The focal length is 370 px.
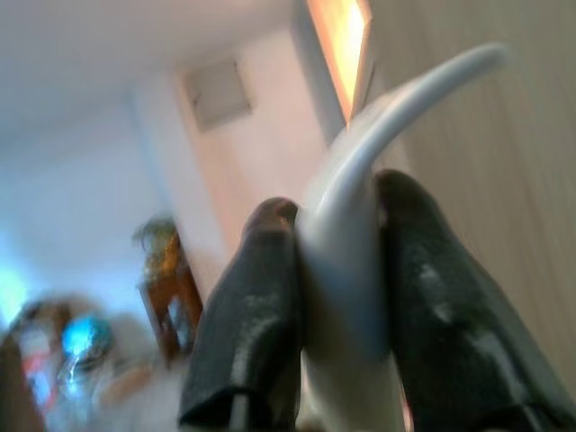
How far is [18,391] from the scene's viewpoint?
90.0cm

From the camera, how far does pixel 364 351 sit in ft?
0.243

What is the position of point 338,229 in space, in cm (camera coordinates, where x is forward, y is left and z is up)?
(6.7, -1.0, -0.4)

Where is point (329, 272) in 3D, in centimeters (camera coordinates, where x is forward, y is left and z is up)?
(6.9, -0.8, -1.2)

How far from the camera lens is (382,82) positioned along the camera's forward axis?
728mm

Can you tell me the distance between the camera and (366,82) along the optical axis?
91.6 centimetres

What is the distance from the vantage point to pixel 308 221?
6.8 cm

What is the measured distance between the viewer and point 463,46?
69.0cm

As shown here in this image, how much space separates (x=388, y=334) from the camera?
0.072 meters

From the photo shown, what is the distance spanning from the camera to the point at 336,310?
0.233ft

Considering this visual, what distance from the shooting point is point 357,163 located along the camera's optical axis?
2.76 inches
